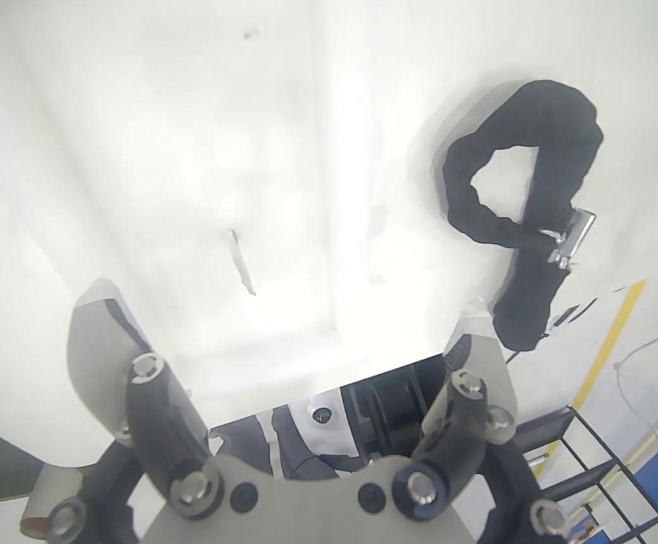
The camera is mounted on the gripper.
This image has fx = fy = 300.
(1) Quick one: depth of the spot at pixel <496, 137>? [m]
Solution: The camera is 0.176m from the spot at pixel <496, 137>.
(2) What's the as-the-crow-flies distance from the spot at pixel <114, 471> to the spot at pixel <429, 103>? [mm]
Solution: ~219mm
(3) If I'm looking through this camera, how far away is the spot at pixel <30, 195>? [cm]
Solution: Looks like 12.3cm.
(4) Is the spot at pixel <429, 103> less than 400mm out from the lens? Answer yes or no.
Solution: yes
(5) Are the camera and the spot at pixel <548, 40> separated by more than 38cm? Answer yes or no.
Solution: no
